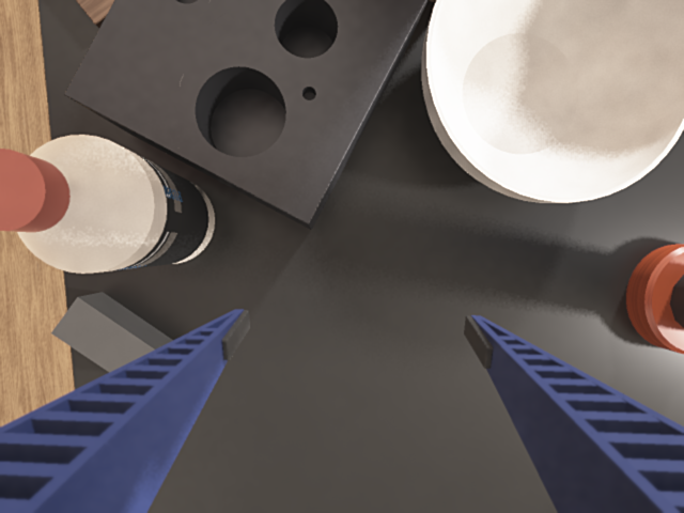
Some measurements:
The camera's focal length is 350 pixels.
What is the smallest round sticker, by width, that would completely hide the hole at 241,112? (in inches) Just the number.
2.1
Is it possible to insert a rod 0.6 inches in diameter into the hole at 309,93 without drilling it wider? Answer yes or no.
No
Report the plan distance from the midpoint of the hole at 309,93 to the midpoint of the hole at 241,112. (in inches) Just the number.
1.6
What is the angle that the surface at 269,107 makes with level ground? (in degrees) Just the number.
0
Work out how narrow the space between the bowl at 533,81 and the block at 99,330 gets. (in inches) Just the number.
9.6
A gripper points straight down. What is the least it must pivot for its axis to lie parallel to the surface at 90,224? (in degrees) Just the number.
36
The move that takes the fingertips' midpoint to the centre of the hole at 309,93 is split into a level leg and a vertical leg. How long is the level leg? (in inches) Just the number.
4.9
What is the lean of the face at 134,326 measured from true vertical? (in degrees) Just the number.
0
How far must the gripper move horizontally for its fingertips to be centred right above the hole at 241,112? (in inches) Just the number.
5.0
